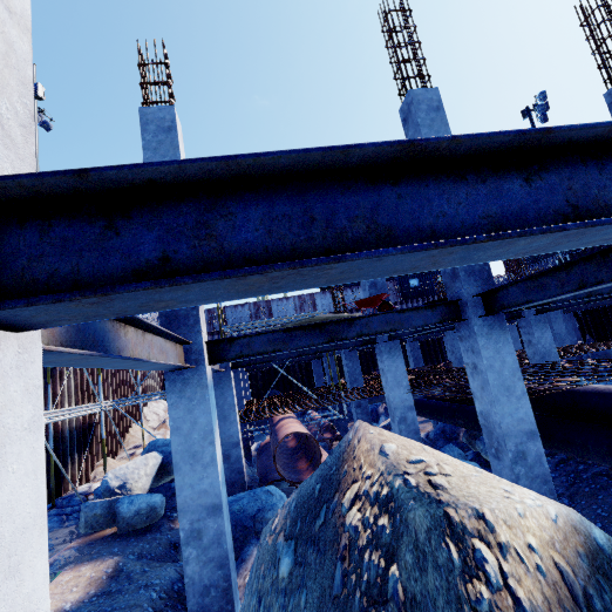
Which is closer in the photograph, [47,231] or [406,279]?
[47,231]

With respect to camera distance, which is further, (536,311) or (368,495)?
(536,311)

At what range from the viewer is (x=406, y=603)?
86.6 inches

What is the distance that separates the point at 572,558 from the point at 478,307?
15.1 ft

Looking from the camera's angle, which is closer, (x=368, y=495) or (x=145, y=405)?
(x=368, y=495)

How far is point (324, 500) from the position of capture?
10.9 ft

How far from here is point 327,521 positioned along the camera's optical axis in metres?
3.13

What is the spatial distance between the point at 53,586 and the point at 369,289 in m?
9.49

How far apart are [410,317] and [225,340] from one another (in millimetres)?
3159

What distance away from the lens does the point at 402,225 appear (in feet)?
4.26

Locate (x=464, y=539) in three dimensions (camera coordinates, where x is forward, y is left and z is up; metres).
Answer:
(2.26, -0.92, -1.35)

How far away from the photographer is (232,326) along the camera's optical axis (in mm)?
14244

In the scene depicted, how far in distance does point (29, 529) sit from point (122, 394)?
19424 mm

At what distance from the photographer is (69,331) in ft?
7.42

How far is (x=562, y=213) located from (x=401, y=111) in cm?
719

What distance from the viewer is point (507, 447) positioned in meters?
6.03

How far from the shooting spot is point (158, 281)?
1018 millimetres

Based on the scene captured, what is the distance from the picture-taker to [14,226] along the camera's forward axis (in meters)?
1.14

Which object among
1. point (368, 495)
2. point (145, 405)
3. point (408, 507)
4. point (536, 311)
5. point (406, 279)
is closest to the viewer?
point (408, 507)

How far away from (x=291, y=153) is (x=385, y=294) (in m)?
7.74

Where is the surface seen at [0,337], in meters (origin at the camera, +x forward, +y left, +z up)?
(1.18, 0.95, -0.09)

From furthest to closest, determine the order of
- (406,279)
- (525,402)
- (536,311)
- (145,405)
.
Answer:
1. (406,279)
2. (145,405)
3. (536,311)
4. (525,402)

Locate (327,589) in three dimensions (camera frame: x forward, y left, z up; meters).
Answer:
(2.79, -0.15, -2.00)
